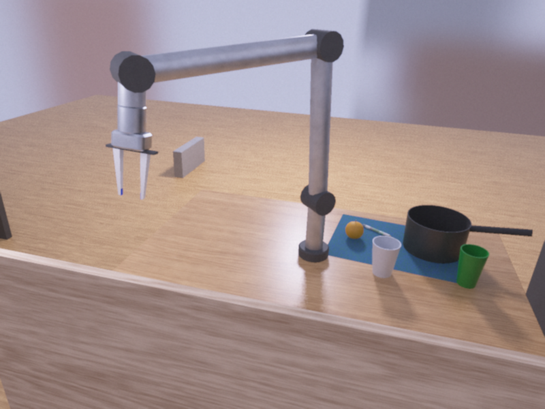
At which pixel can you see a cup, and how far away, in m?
[384,255], 1.224 m

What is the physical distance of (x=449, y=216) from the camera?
146.0cm

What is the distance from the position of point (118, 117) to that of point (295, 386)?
644 mm

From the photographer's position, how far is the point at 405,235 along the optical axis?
4.642ft

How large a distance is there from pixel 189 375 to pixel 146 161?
460 millimetres

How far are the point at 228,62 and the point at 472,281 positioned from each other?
0.91 m

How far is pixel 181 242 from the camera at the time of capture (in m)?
1.42

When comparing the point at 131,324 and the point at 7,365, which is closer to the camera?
the point at 131,324

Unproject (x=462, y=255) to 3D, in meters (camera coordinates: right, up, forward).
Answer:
(0.541, -0.147, 1.205)

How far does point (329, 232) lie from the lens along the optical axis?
1.51m

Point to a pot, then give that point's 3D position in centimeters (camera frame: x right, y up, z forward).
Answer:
(441,241), at (52.6, -11.5, 131.3)

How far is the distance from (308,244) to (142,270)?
0.51m

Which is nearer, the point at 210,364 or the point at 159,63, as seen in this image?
the point at 210,364

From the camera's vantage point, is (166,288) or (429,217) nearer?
(166,288)

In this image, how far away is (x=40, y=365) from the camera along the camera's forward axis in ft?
2.82

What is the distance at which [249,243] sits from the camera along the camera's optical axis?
4.683 feet

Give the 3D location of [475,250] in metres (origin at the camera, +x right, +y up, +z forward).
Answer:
(0.596, -0.135, 1.237)

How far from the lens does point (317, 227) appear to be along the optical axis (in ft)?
4.25

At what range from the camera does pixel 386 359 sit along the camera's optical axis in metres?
0.62
